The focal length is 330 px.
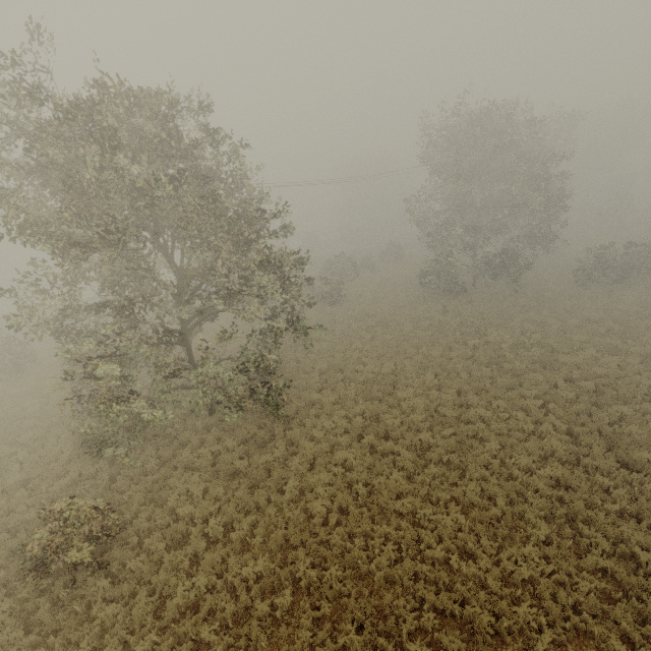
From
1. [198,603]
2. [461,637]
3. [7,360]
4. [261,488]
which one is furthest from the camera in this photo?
[7,360]

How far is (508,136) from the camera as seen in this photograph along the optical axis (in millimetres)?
22891

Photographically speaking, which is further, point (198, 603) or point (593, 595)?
point (198, 603)

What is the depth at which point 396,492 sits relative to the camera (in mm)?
11453

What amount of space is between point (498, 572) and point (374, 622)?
11.8 feet

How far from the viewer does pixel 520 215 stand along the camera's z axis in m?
24.9

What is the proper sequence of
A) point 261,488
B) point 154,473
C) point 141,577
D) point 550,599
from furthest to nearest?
point 154,473, point 261,488, point 141,577, point 550,599

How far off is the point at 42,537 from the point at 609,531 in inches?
621

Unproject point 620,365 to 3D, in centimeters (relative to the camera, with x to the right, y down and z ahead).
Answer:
(1513, 206, 1667)

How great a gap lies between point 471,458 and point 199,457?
10.9 m

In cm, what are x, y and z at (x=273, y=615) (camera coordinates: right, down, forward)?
(-136, 756, 848)

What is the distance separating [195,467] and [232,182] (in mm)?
11799

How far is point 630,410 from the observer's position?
13195 millimetres

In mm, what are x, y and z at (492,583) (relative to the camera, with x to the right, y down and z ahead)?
(4442, 6845, 8641)

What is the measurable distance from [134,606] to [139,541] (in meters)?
2.12

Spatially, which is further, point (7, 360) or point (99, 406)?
point (7, 360)

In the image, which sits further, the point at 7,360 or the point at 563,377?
the point at 7,360

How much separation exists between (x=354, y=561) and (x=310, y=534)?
1.61 m

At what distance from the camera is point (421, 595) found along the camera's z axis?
8195mm

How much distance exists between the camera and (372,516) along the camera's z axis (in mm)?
10742

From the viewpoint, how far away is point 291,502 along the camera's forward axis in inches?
443

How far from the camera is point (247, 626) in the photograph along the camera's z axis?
780cm

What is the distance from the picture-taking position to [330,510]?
36.4 ft
